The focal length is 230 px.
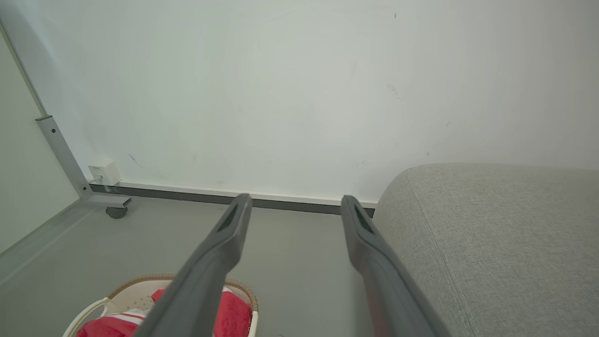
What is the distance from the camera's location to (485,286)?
0.224 m

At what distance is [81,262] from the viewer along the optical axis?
682 millimetres

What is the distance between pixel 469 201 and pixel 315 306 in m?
0.416

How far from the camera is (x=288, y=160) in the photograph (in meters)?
0.755

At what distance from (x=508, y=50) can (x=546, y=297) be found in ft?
1.867

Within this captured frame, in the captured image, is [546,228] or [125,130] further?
[125,130]

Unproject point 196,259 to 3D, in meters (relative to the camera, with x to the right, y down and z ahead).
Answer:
(-0.033, 0.023, 0.075)

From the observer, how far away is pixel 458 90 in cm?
55.8

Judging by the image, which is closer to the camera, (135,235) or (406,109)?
(406,109)

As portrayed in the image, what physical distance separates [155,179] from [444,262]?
3.248 ft

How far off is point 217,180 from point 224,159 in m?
0.101

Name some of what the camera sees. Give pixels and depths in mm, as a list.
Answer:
- seat (491, 244): 257 mm
- basket (136, 283): 452 mm

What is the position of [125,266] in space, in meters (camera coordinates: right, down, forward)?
(-0.518, 0.236, 0.672)

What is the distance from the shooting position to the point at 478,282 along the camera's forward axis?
9.08 inches

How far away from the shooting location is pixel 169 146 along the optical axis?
2.657ft

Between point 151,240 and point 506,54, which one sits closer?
point 506,54

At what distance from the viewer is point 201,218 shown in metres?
0.842

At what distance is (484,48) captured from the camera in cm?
50.3
